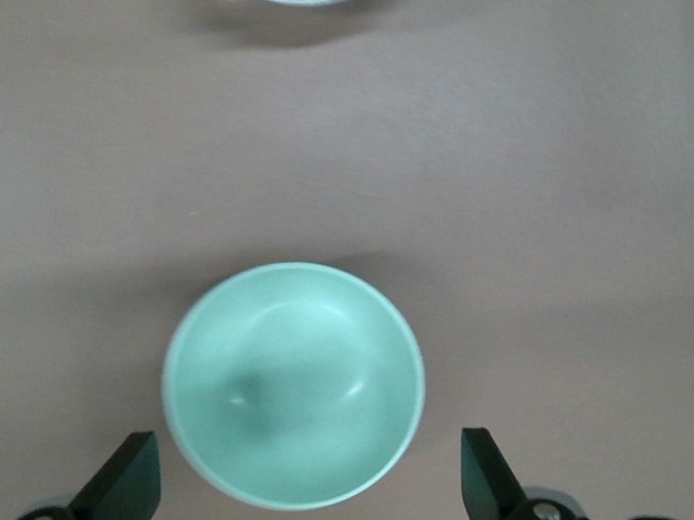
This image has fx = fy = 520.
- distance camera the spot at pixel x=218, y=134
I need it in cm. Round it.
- About 30 cm.
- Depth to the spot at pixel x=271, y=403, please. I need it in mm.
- About 306 mm.
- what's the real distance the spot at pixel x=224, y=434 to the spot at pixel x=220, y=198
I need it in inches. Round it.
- About 5 in.
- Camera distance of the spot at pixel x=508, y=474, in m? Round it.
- About 0.12 m.
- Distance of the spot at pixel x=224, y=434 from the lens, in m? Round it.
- About 0.29 m.
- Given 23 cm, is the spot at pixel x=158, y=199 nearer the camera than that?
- No.
